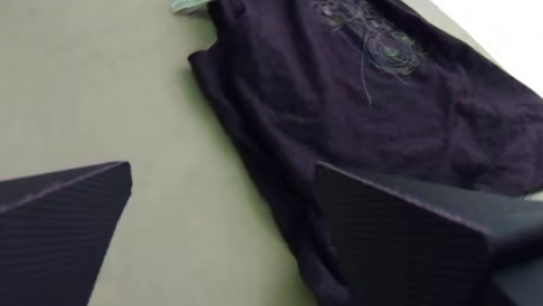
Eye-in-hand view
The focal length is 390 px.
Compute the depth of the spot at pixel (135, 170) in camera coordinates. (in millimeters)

265 mm.

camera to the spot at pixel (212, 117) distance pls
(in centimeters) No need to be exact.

31 cm.

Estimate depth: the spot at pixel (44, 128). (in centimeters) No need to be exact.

26 cm.

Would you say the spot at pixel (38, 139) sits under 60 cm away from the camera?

Yes.

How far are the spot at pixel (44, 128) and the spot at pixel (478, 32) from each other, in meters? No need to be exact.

0.65 m.

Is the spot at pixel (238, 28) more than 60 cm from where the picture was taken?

No.

